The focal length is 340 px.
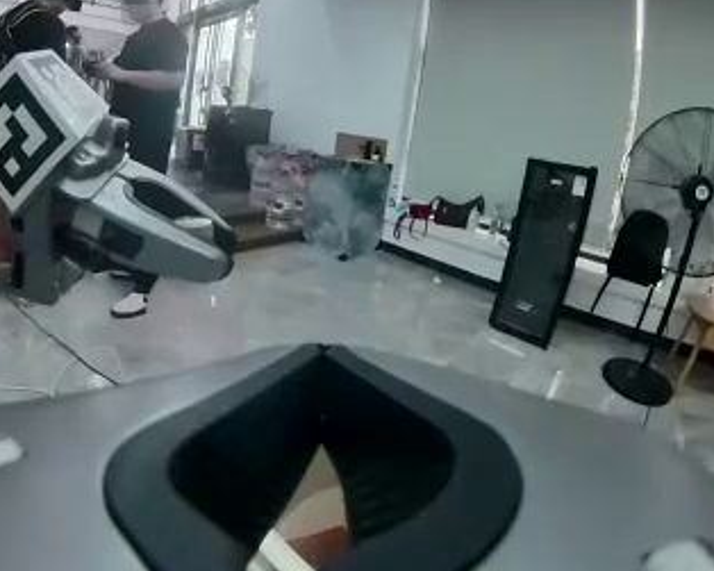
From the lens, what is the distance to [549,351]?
197.2 cm

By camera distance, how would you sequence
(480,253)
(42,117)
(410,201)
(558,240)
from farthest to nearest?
1. (410,201)
2. (480,253)
3. (558,240)
4. (42,117)

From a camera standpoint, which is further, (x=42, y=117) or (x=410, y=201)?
(x=410, y=201)

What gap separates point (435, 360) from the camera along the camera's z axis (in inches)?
70.57

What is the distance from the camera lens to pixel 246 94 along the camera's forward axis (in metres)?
4.152

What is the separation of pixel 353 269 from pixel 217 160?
6.474 ft

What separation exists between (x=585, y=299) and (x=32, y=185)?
107.69 inches

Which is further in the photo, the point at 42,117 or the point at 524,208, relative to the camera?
the point at 524,208

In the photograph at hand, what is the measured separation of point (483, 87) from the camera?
2.349 metres

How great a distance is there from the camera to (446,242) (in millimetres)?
2761

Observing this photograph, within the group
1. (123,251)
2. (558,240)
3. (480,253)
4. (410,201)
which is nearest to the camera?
(123,251)

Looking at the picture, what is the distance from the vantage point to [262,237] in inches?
108.33

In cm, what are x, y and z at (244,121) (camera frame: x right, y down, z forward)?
(-113.3, -160.1, 303.4)

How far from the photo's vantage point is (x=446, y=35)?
2334mm

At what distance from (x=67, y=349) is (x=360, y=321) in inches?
58.46

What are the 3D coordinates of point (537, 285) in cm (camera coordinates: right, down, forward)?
(104.0, 3.8, 192.9)

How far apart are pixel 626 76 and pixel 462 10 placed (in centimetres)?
139.7

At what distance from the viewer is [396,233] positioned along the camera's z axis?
117.68 inches

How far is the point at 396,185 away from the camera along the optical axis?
296.8 cm

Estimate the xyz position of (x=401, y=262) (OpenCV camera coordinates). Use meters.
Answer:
(0.381, -0.187, 2.979)

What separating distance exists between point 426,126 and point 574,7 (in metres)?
1.521

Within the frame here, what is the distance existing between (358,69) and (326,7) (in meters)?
0.857

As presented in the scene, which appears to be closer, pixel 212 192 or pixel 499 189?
pixel 499 189
